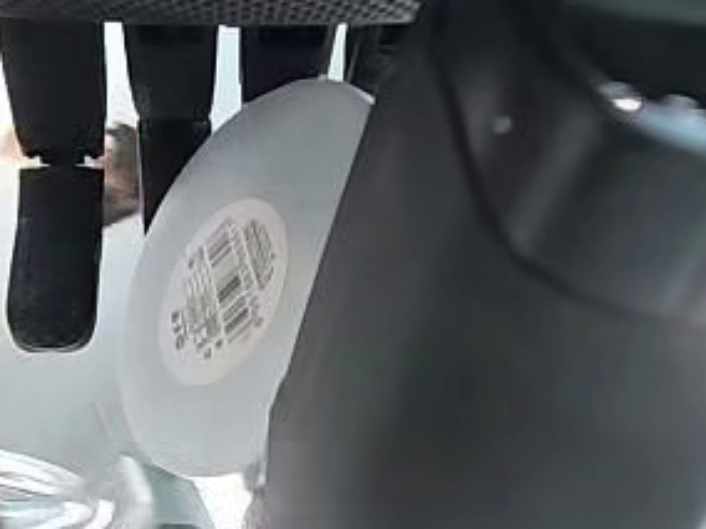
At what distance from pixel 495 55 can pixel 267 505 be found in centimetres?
4.7

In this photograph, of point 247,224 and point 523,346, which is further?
point 247,224

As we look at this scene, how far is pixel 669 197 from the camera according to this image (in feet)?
0.159

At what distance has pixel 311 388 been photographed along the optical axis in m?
0.067

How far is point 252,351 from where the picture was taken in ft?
0.361

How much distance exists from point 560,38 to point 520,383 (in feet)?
0.078

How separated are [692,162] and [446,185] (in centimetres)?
1.4

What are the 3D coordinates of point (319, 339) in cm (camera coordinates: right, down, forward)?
(-0.3, 0.7, 6.6)

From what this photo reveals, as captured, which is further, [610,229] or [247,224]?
[247,224]

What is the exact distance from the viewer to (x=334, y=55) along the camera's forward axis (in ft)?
0.483

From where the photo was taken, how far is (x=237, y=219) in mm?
123

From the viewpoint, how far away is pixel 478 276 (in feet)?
0.175

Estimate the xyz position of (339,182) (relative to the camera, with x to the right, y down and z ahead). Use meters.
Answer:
(-0.002, -0.012, 0.108)

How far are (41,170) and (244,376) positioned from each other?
0.060 metres

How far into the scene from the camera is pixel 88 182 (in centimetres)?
13.4

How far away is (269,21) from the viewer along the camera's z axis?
92 millimetres

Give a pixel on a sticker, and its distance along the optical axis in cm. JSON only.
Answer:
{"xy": [229, 281], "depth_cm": 11.9}
